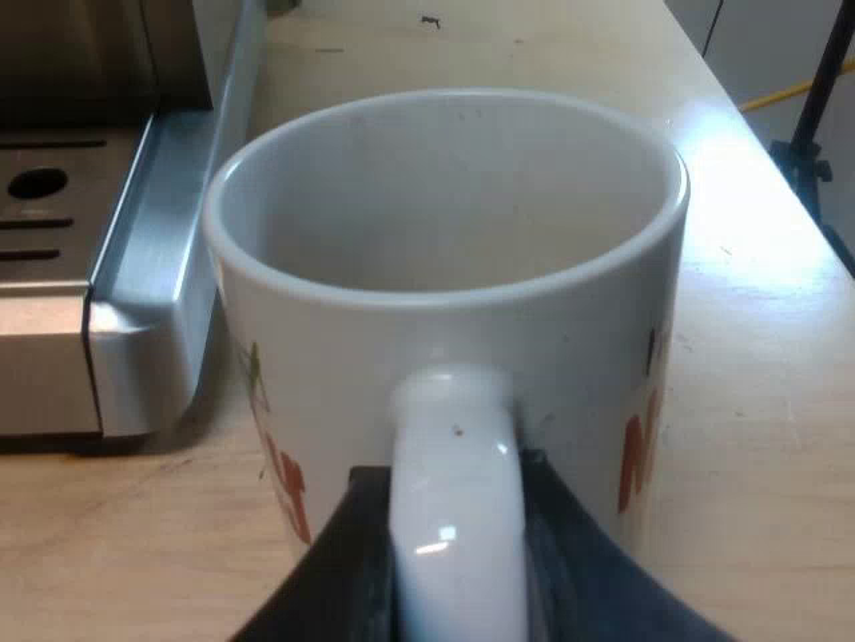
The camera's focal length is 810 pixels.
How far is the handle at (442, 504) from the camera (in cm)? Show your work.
Physical span ≈ 1.5 cm
Opposite edges: (391, 506), (523, 502)
Span in pixels = √((523 − 391)² + (506 − 502)²) = 132 px
Distance = focal length × physical span ÷ span in pixels = 810 × 1.5 ÷ 132 = 9.2 cm
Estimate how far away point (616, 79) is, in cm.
47.6
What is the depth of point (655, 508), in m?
0.260
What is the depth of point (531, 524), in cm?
9.3
